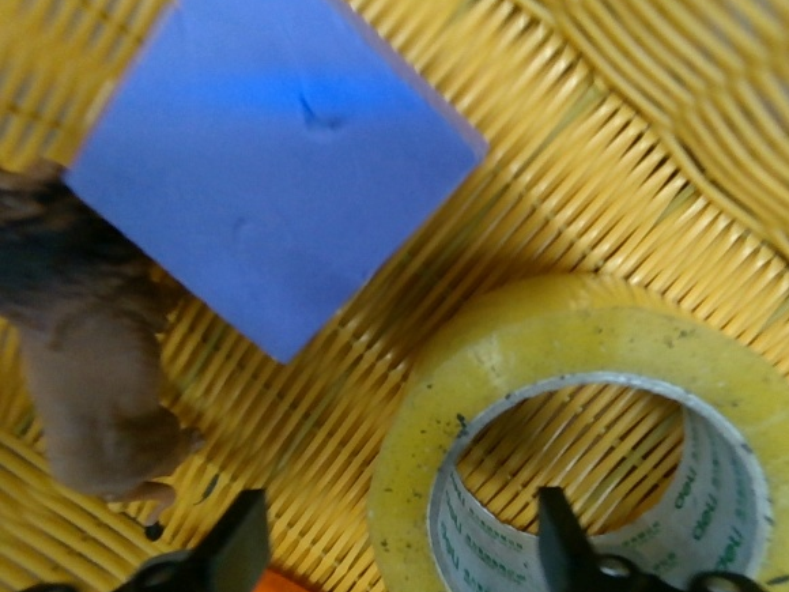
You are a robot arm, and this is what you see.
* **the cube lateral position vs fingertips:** Left 2.2 centimeters
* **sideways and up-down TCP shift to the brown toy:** Left 7.0 centimeters; up 4.9 centimeters
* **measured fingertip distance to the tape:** 7.8 centimeters
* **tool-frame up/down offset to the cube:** Up 9.6 centimeters
